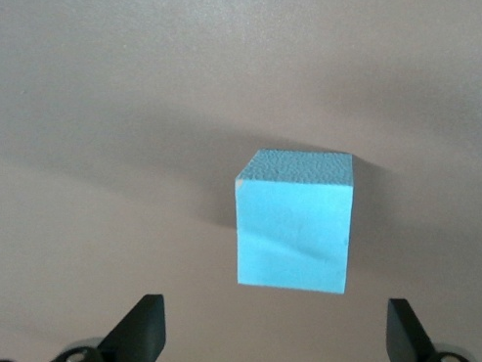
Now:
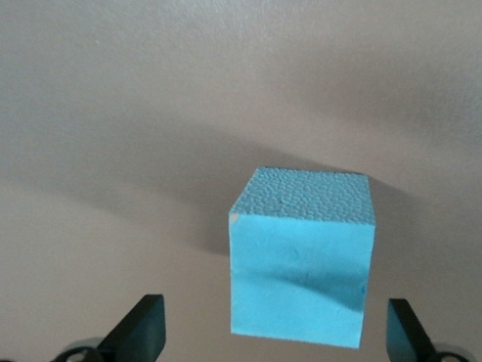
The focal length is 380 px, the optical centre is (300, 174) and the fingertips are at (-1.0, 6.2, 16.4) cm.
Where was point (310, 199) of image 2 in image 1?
[302, 170]
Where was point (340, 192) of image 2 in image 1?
[327, 165]
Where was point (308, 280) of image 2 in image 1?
[300, 235]
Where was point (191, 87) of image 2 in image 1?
[202, 82]
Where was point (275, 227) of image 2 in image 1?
[272, 190]
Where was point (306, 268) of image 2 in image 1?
[298, 224]
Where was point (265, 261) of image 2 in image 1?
[265, 219]
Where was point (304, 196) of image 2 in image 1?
[297, 168]
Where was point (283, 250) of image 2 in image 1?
[279, 210]
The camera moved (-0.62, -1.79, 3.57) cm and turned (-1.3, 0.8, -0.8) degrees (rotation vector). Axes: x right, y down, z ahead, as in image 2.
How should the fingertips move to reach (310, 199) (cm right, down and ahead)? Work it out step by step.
In image 1: (302, 170)
Lens distortion: small
Corrected for the turn = (302, 170) rotated by (1.3, -0.8, 0.8) degrees = (297, 161)
Disparity in y = 161 - 199 = -38 px
Pixels from centre = 161 - 174 = -13 px
Depth = (focal length * move down - pixels from centre * move ahead) / disparity = (380 * (-1.79) - (-13) * 3.57) / (-38) = (-680.2 - (-46.41)) / (-38) = -633.79 / (-38) = 16.7 cm
Right of the camera = (x - centre x) * depth / focal length = (310 - 300) * 16.7 / 380 = 0.4 cm
Down from the camera = (y - centre y) * depth / focal length = (199 - 174) * 16.7 / 380 = 1.1 cm
From the fingertips = (right, down, depth) - fingertips = (0.4, 1.1, 16.7) - (-1.0, 6.2, 16.4) = (1.4, -5.1, 0.3) cm
Between the fingers? no
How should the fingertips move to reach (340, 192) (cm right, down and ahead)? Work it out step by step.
In image 1: (327, 165)
Lens distortion: small
Corrected for the turn = (327, 165) rotated by (1.3, -0.8, 0.8) degrees = (322, 157)
Disparity in y = 157 - 192 = -35 px
Pixels from centre = 157 - 174 = -17 px
Depth = (focal length * move down - pixels from centre * move ahead) / disparity = (380 * (-1.79) - (-17) * 3.57) / (-35) = (-680.2 - (-60.69)) / (-35) = -619.51 / (-35) = 17.7 cm
Right of the camera = (x - centre x) * depth / focal length = (340 - 300) * 17.7 / 380 = 1.9 cm
Down from the camera = (y - centre y) * depth / focal length = (192 - 174) * 17.7 / 380 = 0.8 cm
From the fingertips = (right, down, depth) - fingertips = (1.9, 0.8, 17.7) - (-1.0, 6.2, 16.4) = (2.9, -5.4, 1.3) cm
Between the fingers? no
